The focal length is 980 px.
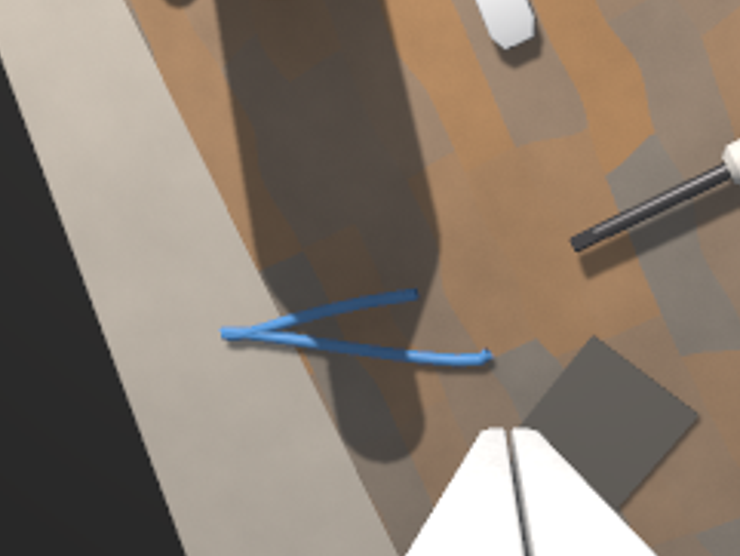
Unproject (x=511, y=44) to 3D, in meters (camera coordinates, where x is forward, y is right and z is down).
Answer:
(0.372, 0.054, -0.088)

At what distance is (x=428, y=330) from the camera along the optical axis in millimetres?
410

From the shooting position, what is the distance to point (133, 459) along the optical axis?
1.184 m

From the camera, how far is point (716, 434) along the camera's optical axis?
38.2 centimetres

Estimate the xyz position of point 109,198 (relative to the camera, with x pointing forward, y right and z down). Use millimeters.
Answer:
(443, -115, -35)

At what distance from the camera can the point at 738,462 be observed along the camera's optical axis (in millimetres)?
382

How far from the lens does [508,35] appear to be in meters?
0.371

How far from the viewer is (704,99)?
0.362 metres

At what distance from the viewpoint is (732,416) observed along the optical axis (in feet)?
1.244

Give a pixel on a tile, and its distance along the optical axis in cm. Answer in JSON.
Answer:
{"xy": [609, 419], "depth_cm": 39.1}

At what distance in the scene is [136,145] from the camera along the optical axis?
0.435 metres
